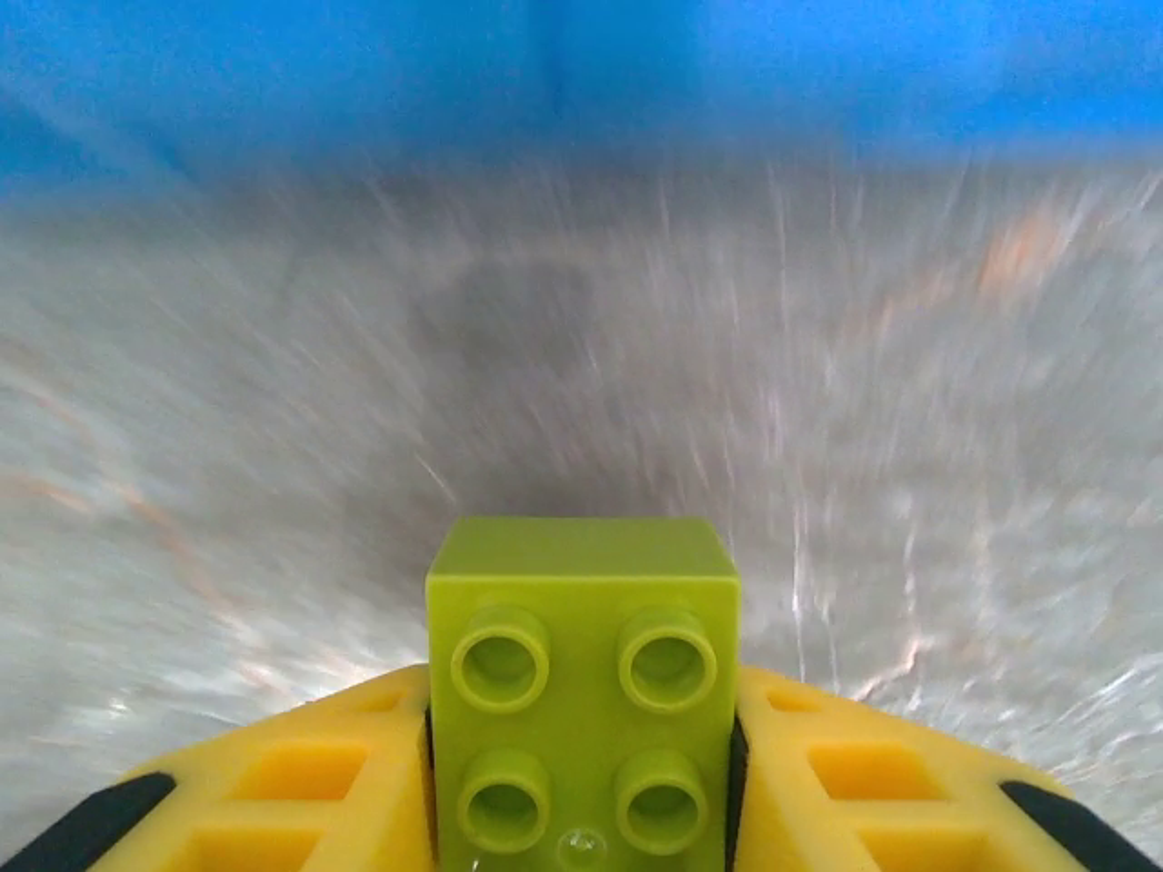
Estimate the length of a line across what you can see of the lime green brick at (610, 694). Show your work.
Actual size ≈ 3.1 cm
Endpoints: (433, 694), (735, 694)
Apparent size = 735 - 433 = 302 px
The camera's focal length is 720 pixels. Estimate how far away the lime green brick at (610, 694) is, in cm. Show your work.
Distance from the camera = focal length · actual size / apparent size = 720 · 3.1 / 302 = 7.4 cm
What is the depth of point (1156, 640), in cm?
13.7
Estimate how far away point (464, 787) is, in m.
0.072
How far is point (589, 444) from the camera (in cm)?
11.9
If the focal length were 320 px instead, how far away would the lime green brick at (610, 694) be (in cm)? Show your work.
Distance from the camera = focal length · actual size / apparent size = 320 · 3.1 / 302 = 3.3 cm
